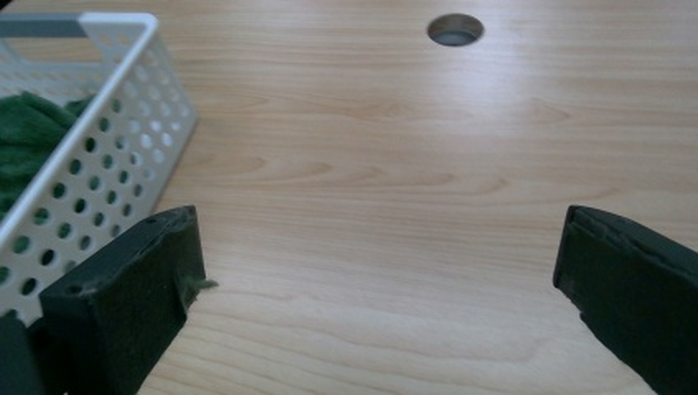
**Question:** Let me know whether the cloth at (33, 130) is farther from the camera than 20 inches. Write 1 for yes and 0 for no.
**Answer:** 0

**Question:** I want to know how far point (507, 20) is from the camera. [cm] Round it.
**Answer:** 32

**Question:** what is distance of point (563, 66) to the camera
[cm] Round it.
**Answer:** 28

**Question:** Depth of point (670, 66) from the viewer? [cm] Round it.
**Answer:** 27

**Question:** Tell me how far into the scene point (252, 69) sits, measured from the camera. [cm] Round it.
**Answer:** 32

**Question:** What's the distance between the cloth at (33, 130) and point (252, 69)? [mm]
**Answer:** 167

